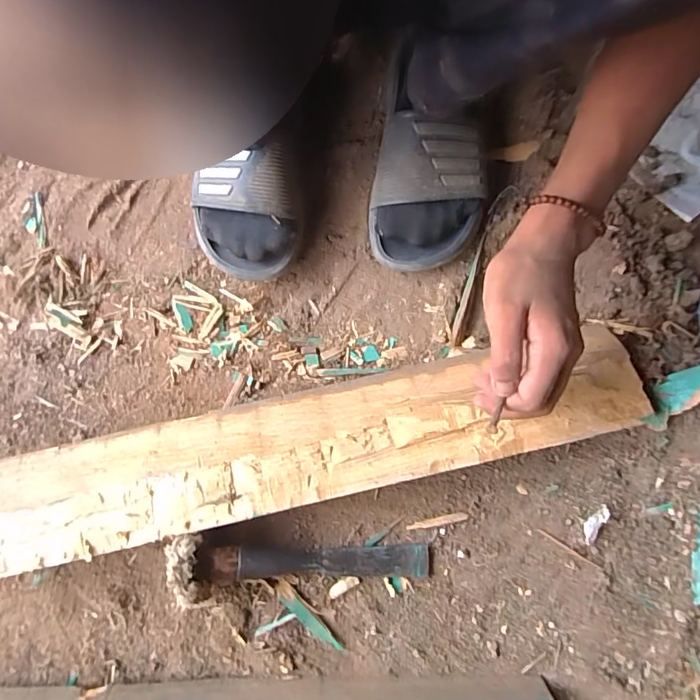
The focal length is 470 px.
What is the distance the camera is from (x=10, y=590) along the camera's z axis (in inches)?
15.27

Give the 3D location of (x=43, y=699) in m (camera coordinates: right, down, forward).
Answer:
(-0.244, 0.277, 0.356)

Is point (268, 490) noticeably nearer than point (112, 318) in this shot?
Yes

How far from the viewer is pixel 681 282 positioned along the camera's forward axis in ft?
1.508

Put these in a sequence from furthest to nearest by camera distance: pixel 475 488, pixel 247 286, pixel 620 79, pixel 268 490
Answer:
pixel 247 286 → pixel 475 488 → pixel 268 490 → pixel 620 79

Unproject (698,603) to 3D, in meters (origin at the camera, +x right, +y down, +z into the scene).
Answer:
(0.285, 0.208, 0.384)

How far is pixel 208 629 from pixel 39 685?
146mm

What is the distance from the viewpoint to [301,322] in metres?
0.462

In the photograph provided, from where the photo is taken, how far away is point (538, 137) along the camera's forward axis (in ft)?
1.656

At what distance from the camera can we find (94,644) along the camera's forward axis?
382 millimetres

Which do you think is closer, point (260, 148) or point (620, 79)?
point (620, 79)

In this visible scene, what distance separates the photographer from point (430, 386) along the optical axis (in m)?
0.404

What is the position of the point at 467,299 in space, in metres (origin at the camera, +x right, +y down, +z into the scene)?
(0.113, -0.049, 0.459)

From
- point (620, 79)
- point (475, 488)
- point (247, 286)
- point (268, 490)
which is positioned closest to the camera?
point (620, 79)

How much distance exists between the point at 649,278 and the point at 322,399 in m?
0.340

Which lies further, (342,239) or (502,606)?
(342,239)

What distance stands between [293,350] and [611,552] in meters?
0.333

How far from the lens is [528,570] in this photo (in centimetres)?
40.1

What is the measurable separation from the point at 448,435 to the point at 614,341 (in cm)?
17.4

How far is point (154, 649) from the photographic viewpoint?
0.382m

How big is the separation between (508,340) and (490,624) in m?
0.256

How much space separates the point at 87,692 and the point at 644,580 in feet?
1.538

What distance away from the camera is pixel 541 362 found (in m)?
0.296
